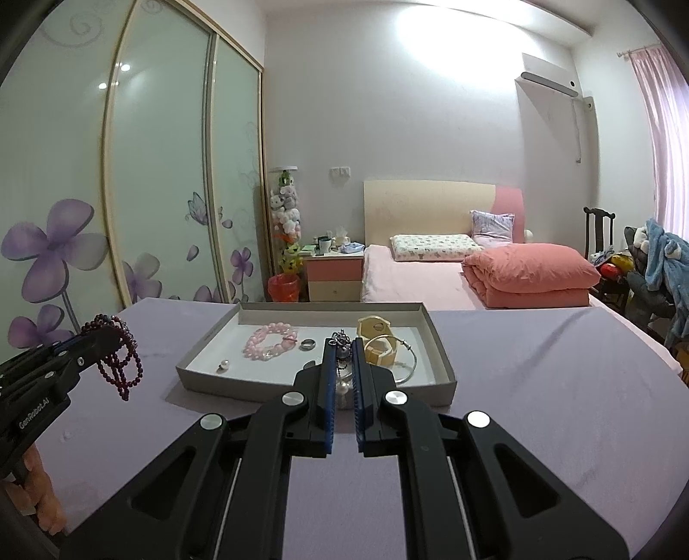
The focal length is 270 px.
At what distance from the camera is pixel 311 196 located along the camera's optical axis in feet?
7.34

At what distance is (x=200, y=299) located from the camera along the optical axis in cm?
138.8

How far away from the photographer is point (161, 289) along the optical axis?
1065mm

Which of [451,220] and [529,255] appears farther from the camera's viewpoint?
[451,220]

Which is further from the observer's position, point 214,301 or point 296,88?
point 296,88

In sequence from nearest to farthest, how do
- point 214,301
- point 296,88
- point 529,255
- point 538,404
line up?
1. point 538,404
2. point 529,255
3. point 214,301
4. point 296,88

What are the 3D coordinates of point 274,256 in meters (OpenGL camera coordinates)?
(-0.637, 0.211, -2.364)

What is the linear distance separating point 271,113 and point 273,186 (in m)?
0.72

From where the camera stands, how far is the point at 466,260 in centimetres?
146.9

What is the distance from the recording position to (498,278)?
40.63 inches

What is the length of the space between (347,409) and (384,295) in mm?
1092

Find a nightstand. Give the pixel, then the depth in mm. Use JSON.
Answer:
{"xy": [334, 276], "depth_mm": 2079}

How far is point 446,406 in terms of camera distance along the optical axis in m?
0.25

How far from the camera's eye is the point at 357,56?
1.78 meters

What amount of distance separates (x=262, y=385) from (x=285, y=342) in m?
0.12

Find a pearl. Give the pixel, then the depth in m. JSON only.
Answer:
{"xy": [224, 365], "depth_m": 0.318}

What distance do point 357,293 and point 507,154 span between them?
187.8cm

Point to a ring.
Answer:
(308, 343)

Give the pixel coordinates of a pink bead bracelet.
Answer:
[269,340]

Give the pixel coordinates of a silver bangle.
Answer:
(409, 362)

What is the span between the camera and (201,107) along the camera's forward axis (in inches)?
47.56

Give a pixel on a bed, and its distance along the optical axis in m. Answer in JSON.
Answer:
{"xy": [431, 276], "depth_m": 1.533}

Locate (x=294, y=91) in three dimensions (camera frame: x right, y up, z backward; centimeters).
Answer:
(-44.7, 170.8, -193.9)
